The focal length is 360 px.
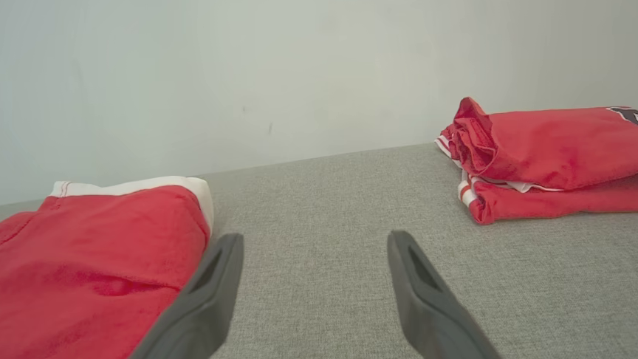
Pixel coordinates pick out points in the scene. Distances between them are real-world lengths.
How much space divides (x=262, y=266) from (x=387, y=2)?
43.1cm

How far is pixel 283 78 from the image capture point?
0.573 metres

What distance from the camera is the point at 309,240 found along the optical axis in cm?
27.3

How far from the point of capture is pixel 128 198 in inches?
10.41

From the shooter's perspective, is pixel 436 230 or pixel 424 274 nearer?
pixel 424 274

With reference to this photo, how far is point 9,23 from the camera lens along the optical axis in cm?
55.2

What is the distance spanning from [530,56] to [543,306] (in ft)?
1.544

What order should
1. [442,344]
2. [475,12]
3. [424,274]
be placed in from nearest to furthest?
[442,344], [424,274], [475,12]

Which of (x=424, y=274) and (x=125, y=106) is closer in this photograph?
(x=424, y=274)

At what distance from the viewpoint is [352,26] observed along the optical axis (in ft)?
1.781

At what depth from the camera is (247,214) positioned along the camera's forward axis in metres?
0.326

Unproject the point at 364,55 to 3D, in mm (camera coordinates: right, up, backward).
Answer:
(66, 179, -557)

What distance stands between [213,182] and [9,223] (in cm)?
18.5

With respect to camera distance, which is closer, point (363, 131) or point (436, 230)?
point (436, 230)

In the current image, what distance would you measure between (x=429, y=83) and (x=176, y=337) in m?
0.562

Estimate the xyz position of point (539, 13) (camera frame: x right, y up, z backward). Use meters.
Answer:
(0.305, 0.228, -0.522)

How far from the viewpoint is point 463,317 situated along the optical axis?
0.075 meters

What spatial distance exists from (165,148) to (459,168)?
1.559ft

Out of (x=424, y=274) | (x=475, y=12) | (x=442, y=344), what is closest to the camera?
(x=442, y=344)

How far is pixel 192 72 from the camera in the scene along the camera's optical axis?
0.573 meters

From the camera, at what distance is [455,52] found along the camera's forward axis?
0.549m

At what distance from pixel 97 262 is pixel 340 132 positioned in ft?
1.451

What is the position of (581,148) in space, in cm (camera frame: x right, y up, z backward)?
(20.2, 2.5, -27.7)
